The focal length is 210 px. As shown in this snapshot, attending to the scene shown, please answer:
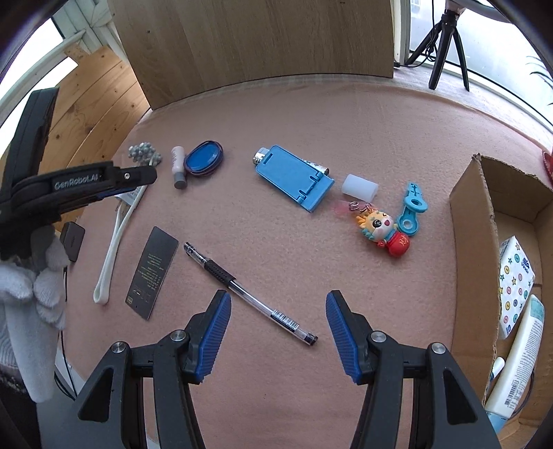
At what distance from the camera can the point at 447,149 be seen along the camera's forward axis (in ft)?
0.598

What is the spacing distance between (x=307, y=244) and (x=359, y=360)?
0.377ft

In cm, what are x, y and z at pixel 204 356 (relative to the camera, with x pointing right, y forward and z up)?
(-2.9, 7.2, -4.6)

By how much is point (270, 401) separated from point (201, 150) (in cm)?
27.5

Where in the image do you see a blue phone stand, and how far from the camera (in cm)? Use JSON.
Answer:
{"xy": [294, 181], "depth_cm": 19.2}

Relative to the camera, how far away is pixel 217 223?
0.673 feet

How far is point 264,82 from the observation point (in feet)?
1.036

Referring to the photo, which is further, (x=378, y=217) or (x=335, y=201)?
(x=335, y=201)

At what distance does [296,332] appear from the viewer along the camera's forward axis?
14.5 centimetres

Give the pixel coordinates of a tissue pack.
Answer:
(515, 272)

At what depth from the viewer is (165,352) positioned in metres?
0.067

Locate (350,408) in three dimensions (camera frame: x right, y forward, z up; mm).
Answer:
(55, 117, -127)

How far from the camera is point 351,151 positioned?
8.10 inches

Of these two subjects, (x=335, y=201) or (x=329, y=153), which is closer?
(x=335, y=201)

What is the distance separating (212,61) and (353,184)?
37.4 cm

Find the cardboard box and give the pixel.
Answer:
(474,262)

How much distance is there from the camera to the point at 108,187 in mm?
121

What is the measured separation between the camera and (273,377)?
0.139m

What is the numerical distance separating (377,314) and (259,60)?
0.427 m

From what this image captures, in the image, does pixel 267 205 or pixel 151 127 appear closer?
pixel 267 205

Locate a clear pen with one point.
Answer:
(252, 299)

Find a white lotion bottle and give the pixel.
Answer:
[518,359]

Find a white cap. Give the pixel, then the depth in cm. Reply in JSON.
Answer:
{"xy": [359, 186], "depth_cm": 17.5}
